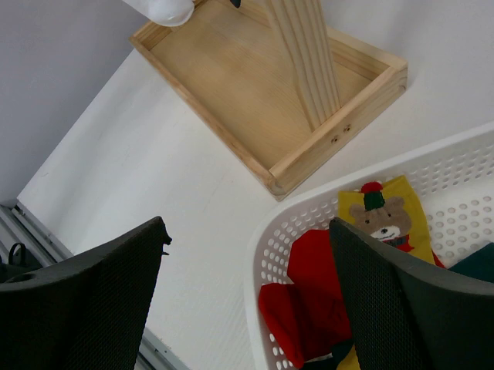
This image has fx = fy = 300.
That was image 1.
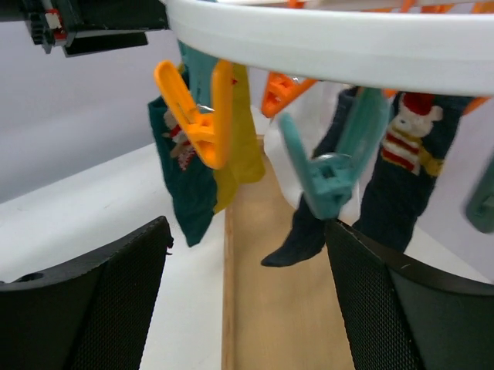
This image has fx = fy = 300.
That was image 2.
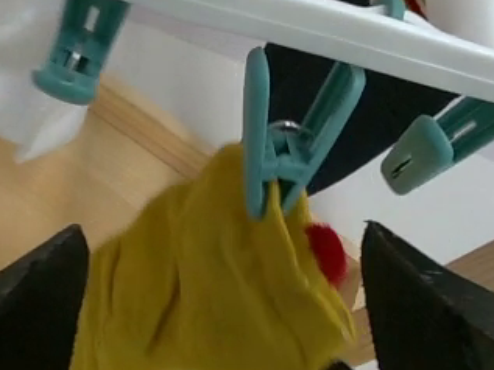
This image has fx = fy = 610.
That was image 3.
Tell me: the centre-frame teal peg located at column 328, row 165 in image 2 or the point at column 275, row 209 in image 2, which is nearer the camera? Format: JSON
{"value": "centre-frame teal peg located at column 328, row 165 in image 2"}
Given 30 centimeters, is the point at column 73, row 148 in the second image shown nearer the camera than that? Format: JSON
{"value": false}
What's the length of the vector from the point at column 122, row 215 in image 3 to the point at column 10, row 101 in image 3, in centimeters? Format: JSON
{"value_cm": 25.1}
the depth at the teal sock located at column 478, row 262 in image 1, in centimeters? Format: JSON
{"value_cm": 26.7}
